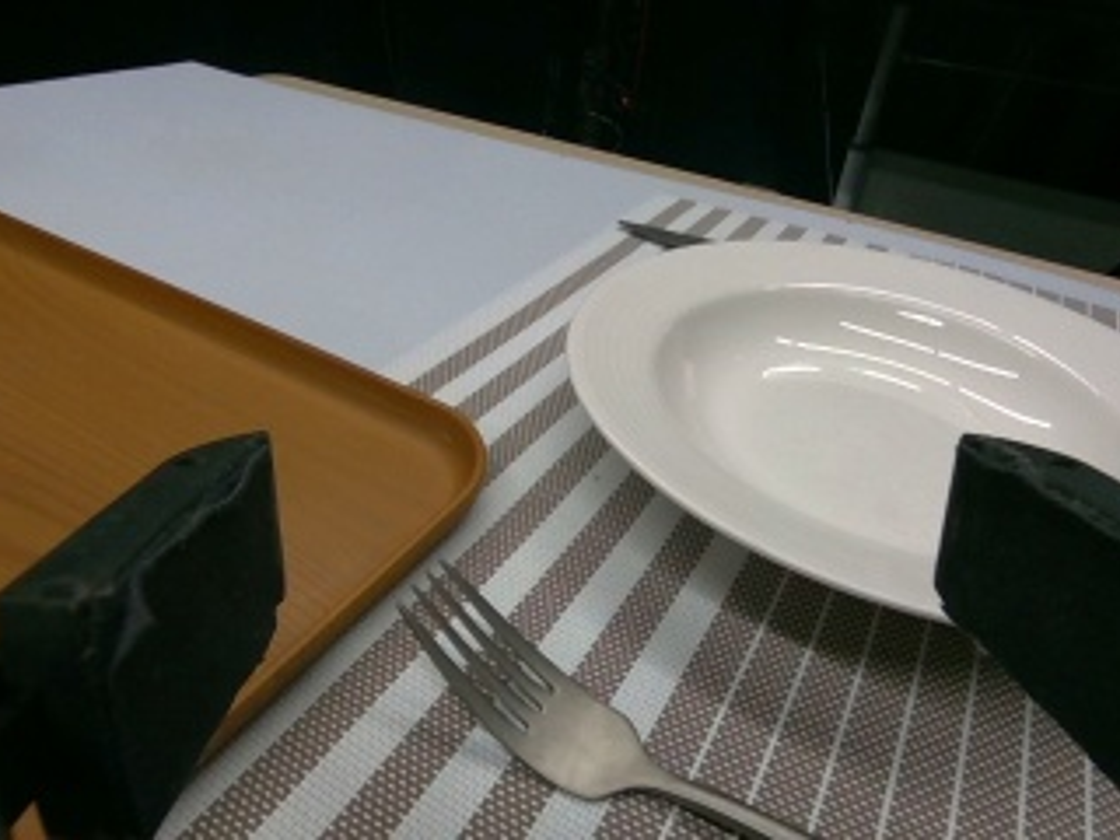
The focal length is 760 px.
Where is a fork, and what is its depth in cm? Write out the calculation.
Location: (561, 729)
Edges: (557, 783), (612, 711)
Apparent size = √((612 − 557)² + (783 − 711)²) = 91 px
True size ≈ 2.1 cm
Depth = focal length × true size ÷ apparent size = 760 × 2.1 ÷ 91 = 17.5 cm
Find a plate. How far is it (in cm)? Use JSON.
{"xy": [792, 365], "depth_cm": 29.2}
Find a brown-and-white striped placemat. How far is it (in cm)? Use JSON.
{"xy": [817, 701], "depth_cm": 18.1}
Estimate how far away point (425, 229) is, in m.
0.408
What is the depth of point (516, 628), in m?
0.194
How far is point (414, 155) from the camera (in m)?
0.509
